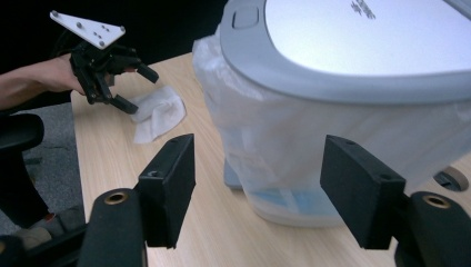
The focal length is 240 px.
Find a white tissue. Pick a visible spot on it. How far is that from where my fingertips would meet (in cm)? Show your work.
Where the fingertips would meet: at (254, 147), depth: about 11.2 cm
White tissue: at (161, 114), depth: about 47.3 cm
Forward = object depth - fingertip depth = 47.3 - 11.2 = 36.1 cm
Right of the fingertips: about -15.3 cm
Down from the fingertips: about -4.4 cm
Straight-line distance = sqrt(forward^2 + right^2 + down^2) = sqrt(36.1^2 + (-15.3)^2 + (-4.4)^2) = 39.5 cm
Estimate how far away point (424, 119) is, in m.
0.149
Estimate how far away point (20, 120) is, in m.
0.436
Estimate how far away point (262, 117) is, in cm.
17.5
